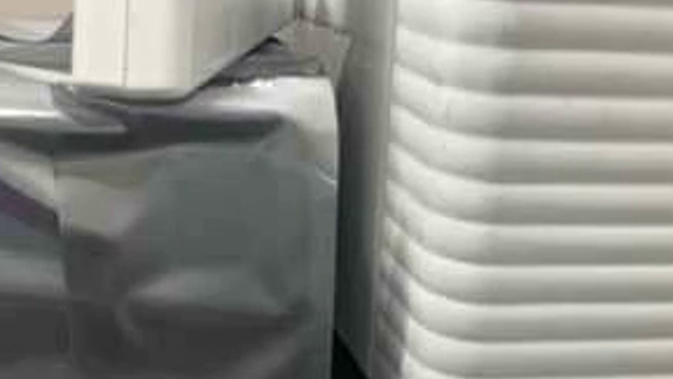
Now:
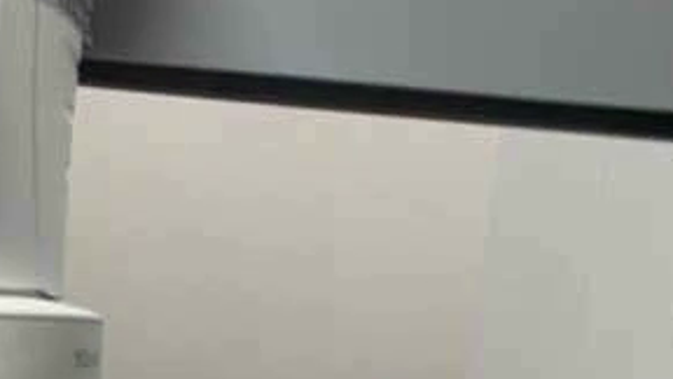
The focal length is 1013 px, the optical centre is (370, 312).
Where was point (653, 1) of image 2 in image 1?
out of view
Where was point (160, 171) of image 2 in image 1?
out of view
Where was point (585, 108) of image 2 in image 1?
out of view
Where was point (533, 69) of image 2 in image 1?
out of view
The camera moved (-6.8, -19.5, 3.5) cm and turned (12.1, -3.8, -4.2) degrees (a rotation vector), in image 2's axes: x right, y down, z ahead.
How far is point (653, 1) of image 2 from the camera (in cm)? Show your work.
Match in image 1: out of view, so can't triangulate
Depth by eye: about 17.8 cm
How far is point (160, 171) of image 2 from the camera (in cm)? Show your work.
Match in image 1: out of view, so can't triangulate
Depth by eye: about 87.5 cm
